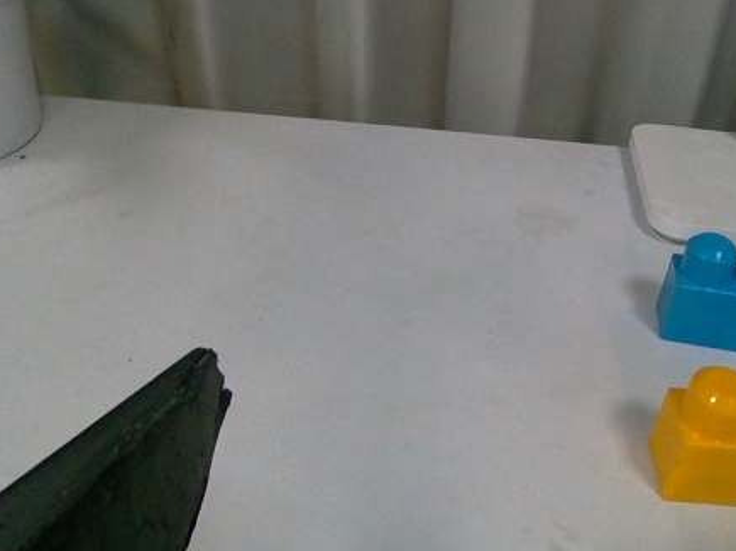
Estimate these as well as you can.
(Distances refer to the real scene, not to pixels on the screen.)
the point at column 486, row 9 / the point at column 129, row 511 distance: 57.2 cm.
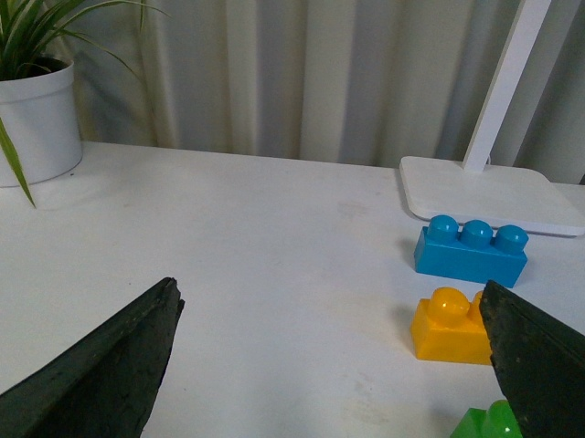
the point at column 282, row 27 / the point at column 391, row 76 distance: 18.7 cm.
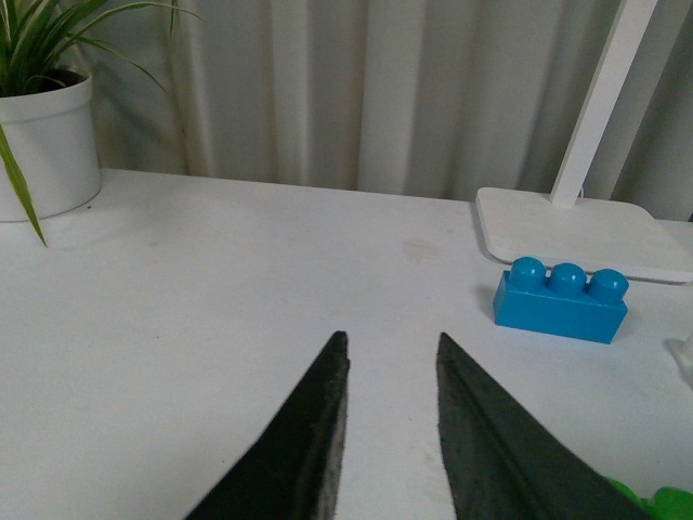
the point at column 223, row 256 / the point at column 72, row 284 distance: 13.9 cm.
